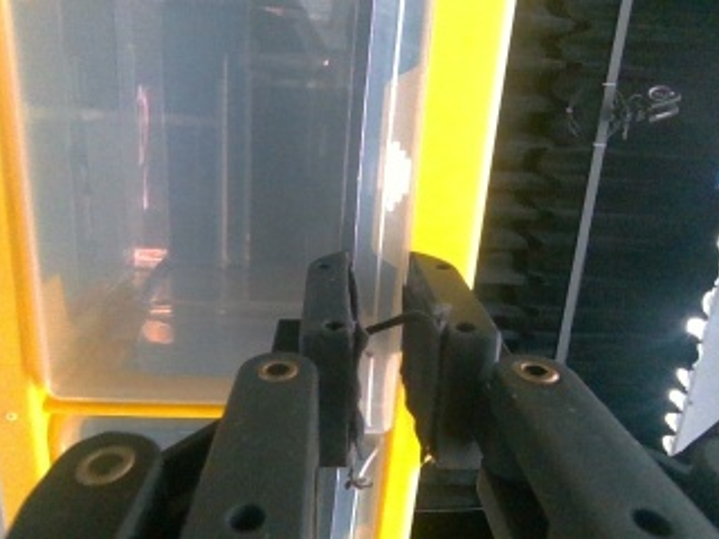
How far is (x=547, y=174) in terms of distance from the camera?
200.9cm

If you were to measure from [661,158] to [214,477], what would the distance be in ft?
7.914

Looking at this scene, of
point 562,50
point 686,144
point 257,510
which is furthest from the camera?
point 686,144

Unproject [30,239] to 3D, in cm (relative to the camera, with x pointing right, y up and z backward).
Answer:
(-5.8, 0.5, -8.3)

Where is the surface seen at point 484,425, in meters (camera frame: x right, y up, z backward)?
(0.019, -0.024, -0.076)

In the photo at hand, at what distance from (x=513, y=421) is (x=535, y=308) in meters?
2.269

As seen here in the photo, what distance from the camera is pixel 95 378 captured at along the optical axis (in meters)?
0.099

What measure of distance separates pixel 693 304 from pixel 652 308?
197 millimetres

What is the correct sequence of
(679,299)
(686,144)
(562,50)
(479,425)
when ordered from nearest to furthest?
(479,425) → (562,50) → (686,144) → (679,299)

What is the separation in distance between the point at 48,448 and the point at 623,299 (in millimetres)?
2488

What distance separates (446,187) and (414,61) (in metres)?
0.022

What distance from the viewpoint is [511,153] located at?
1.965m

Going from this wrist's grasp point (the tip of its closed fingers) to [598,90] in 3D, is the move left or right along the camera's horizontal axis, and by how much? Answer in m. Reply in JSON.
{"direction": "right", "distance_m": 0.920}

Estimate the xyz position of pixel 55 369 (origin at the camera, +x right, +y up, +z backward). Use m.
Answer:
(-0.060, -0.020, -0.093)

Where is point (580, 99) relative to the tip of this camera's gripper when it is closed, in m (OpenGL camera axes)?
(0.852, 0.664, -1.825)

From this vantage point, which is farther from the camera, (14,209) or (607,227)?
(607,227)

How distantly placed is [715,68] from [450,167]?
2459 millimetres

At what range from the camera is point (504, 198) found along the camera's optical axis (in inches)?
79.69

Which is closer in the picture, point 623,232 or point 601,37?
point 601,37

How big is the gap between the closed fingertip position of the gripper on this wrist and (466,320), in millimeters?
38

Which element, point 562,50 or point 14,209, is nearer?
point 14,209

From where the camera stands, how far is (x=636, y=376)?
7.843ft

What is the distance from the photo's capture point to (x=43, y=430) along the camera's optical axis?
3.61 inches

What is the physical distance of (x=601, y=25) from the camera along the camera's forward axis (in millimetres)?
1876

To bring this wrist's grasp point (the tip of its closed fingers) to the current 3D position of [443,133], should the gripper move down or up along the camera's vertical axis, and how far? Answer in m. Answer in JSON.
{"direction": "up", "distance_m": 0.030}

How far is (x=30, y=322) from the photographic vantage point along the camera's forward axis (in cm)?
8.5

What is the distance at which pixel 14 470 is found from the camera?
0.300 ft
